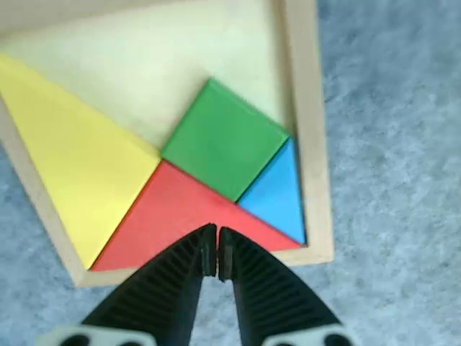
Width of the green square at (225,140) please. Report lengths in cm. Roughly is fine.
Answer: 3 centimeters.
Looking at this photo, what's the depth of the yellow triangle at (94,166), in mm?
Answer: 124 millimeters.
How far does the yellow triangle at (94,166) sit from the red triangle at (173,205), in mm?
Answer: 34 millimeters.
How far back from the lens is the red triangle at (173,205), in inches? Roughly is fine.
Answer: 5 inches.
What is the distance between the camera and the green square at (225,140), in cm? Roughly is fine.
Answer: 12 centimeters.
